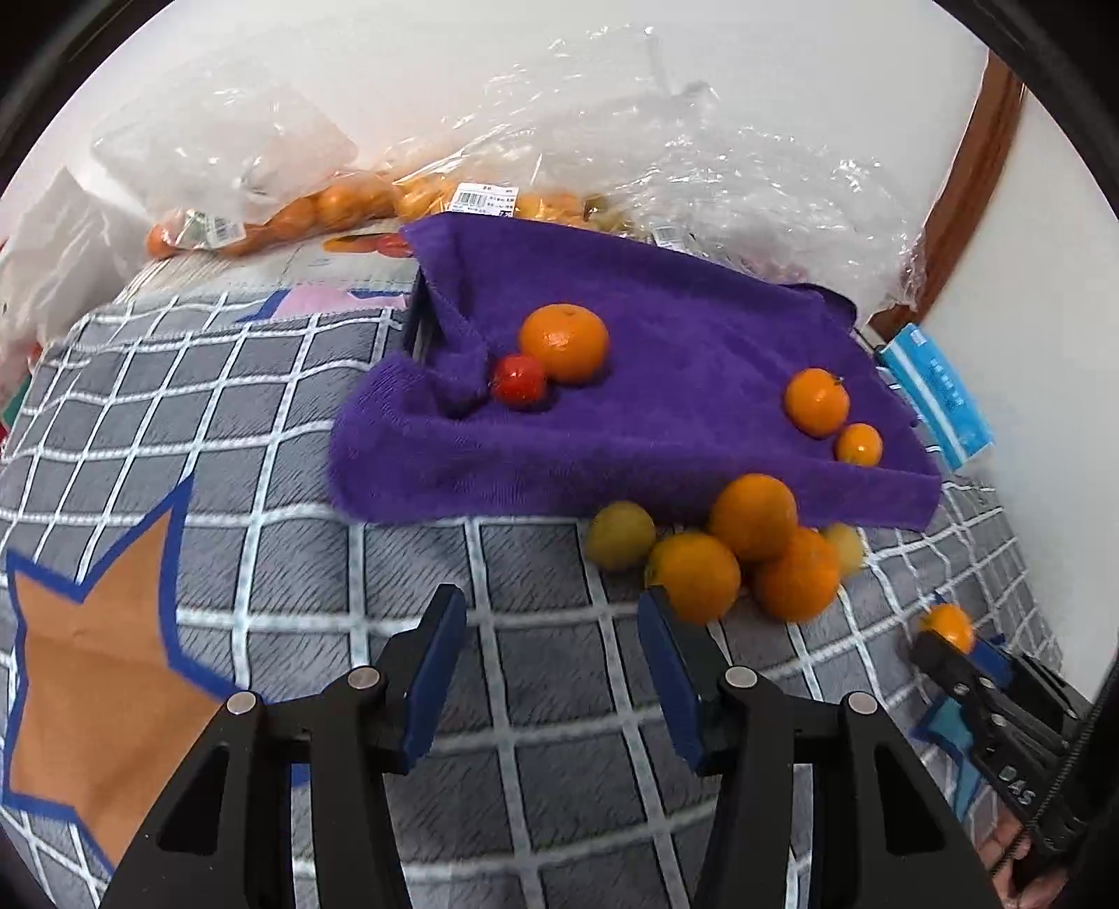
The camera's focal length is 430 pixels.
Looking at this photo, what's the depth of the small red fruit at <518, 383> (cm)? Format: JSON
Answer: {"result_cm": 17.1}
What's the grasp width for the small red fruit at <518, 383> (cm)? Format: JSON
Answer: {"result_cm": 2.3}
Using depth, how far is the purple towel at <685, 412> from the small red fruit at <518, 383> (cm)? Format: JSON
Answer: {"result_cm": 9.2}
